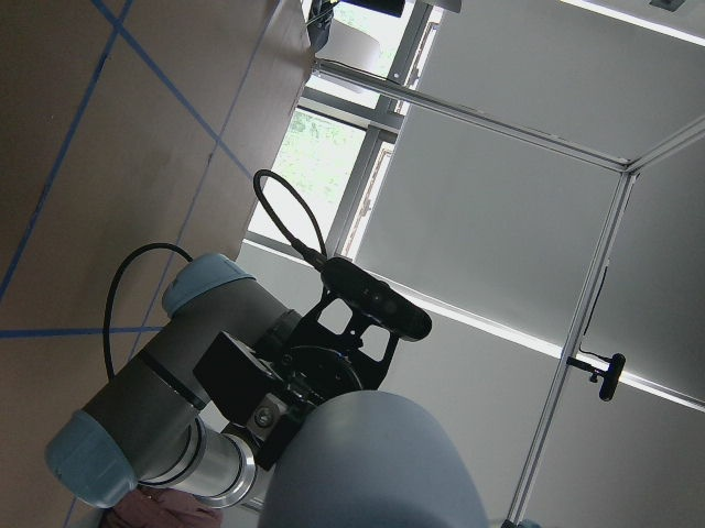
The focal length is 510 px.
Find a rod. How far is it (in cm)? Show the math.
Pixel: (332, 68)
Edges: (314, 63), (626, 167)
Apparent span = sqrt((626 - 314)^2 + (167 - 63)^2) = 329 px
Real span ≈ 87.1 cm
Depth = focal length * real span / apparent span = 510 * 87.1 / 329 = 135.0 cm
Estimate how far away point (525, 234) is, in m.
2.581
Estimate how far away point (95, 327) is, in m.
0.818
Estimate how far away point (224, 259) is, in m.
0.476
